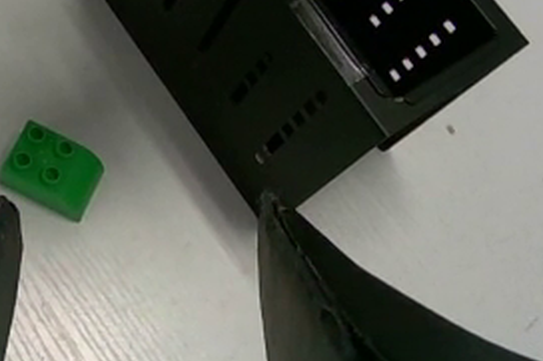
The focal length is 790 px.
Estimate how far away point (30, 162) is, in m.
0.39
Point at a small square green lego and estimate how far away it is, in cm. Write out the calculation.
Position in the image: (56, 172)
Edge pixels: (12, 150), (94, 191)
Span in the image = sqrt((94 - 12)^2 + (191 - 150)^2) = 92 px
Real span ≈ 4.7 cm
Depth = focal length * real span / span in the image = 790 * 4.7 / 92 = 40.4 cm
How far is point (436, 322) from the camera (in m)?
0.09
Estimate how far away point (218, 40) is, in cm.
39.3
